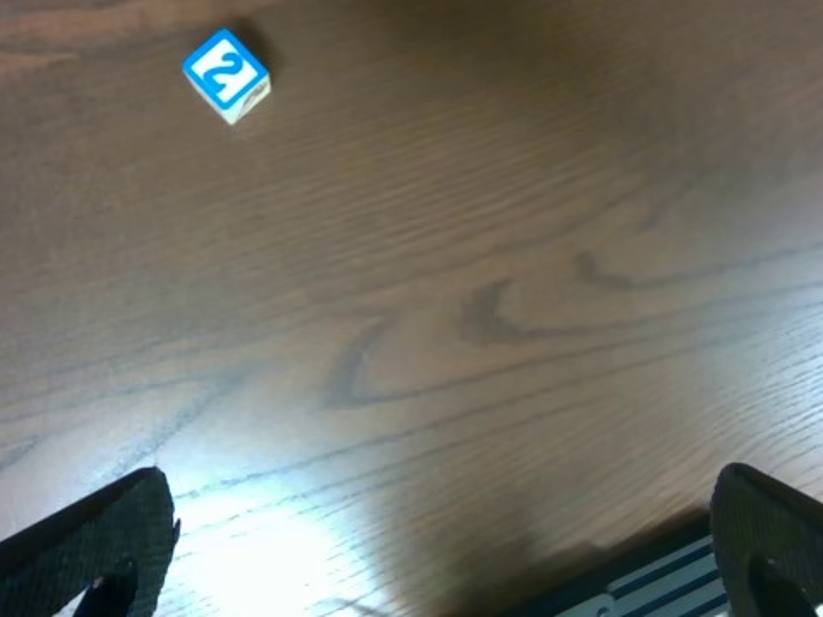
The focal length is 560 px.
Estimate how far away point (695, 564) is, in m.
0.368
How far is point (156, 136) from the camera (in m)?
0.292
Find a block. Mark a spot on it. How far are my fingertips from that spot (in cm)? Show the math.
Where the fingertips would meet: pixel (432, 510), depth ≈ 9.5 cm
Block: pixel (223, 69), depth ≈ 26.8 cm
Ahead = object depth - fingertip depth = 26.8 - 9.5 = 17.3 cm
Right of the fingertips ≈ -10.2 cm
Down from the fingertips ≈ -15.0 cm
Distance = sqrt(ahead^2 + right^2 + down^2) = sqrt(17.3^2 + (-10.2)^2 + (-15.0)^2) = 25.1 cm
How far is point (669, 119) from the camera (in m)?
0.360
